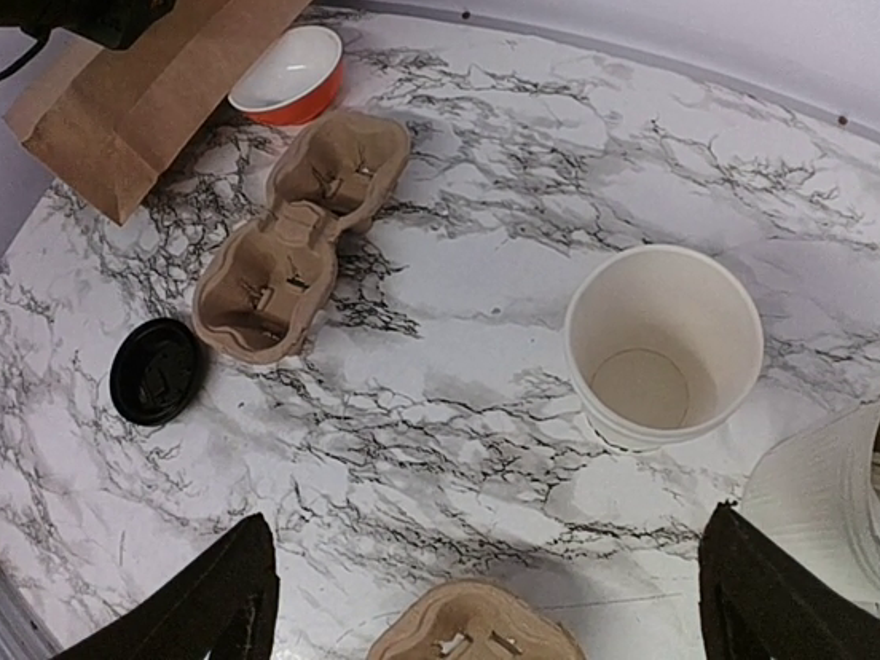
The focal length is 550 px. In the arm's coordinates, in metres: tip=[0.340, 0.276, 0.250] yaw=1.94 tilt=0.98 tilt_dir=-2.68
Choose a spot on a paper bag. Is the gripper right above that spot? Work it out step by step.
Paper bag: at (107, 118)
Where the gripper would land: (536, 554)
Error right in the image ~ -0.322 m
Error up in the image ~ 0.291 m
Image right, in the arm's axes = (cos(yaw), sin(yaw)) = (cos(1.94), sin(1.94)) = (-0.361, 0.933)
Image up, in the arm's axes = (-sin(yaw), cos(yaw)) = (-0.933, -0.361)
Move = error right * image right + error up * image up = -0.322 * (-0.361, 0.933) + 0.291 * (-0.933, -0.361) = (-0.155, -0.405) m
Goal = tip + move = (0.340, 0.276) + (-0.155, -0.405) = (0.185, -0.129) m
Length of the move = sqrt((-0.155)**2 + (-0.405)**2) = 0.434 m
Lined up (within 0.02 m)? 0.434 >= 0.02, so no
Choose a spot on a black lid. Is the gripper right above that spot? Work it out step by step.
Black lid: at (157, 364)
Where the gripper would land: (536, 554)
Error right in the image ~ -0.300 m
Error up in the image ~ 0.130 m
Image right, in the arm's axes = (cos(yaw), sin(yaw)) = (cos(1.94), sin(1.94)) = (-0.361, 0.933)
Image up, in the arm's axes = (-sin(yaw), cos(yaw)) = (-0.933, -0.361)
Move = error right * image right + error up * image up = -0.300 * (-0.361, 0.933) + 0.130 * (-0.933, -0.361) = (-0.013, -0.327) m
Goal = tip + move = (0.340, 0.276) + (-0.013, -0.327) = (0.327, -0.051) m
Length of the move = sqrt((-0.013)**2 + (-0.327)**2) = 0.327 m
Lined up (within 0.02 m)? 0.327 >= 0.02, so no
